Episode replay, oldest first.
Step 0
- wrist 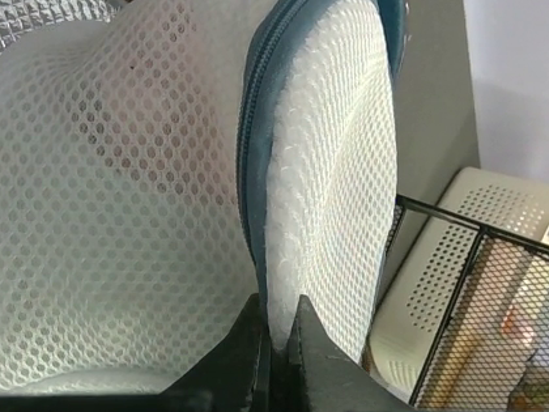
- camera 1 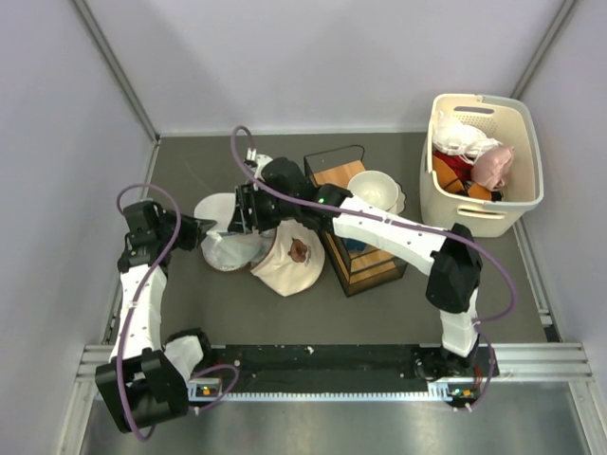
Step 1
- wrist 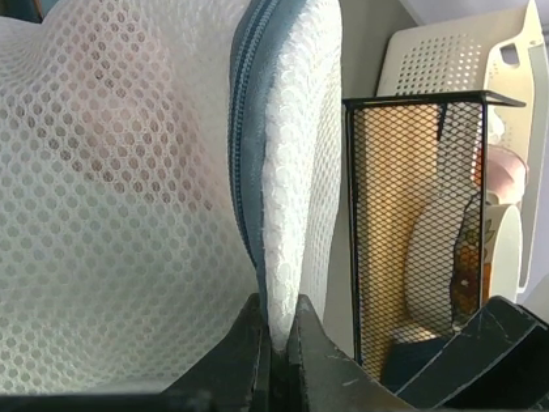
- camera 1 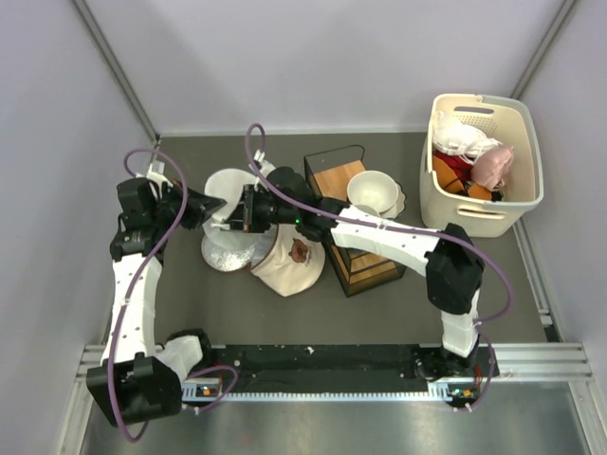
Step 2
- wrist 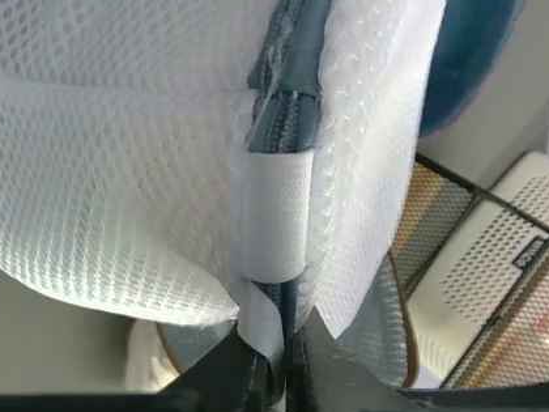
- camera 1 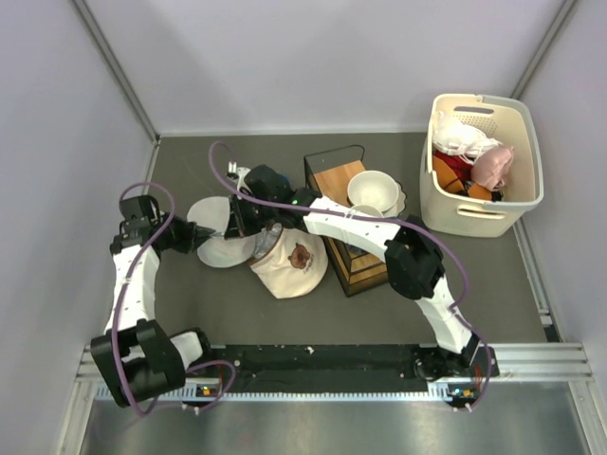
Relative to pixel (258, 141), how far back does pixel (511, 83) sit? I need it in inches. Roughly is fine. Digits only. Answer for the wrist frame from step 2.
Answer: 19
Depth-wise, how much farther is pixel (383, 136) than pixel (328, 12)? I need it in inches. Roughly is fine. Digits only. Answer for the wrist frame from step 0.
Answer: 3
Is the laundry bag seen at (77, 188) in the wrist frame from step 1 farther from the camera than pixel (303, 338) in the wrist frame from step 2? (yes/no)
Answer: yes
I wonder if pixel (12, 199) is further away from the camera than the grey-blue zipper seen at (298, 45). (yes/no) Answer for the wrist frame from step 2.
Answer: yes
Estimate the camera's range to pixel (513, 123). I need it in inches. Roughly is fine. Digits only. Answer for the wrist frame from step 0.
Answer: 32
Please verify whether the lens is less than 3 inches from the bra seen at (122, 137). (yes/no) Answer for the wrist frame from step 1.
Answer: no
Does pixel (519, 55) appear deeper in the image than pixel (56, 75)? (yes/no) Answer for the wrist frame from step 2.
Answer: yes
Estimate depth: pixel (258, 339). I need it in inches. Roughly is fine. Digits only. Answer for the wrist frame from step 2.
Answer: 4
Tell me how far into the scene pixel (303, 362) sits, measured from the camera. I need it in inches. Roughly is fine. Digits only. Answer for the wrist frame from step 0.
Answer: 4
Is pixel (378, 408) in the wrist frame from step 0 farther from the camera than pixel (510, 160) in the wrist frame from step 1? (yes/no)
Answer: no
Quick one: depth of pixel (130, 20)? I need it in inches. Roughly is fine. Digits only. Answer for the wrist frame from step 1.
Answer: 6
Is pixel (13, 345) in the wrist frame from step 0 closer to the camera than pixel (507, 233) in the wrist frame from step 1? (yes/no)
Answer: yes
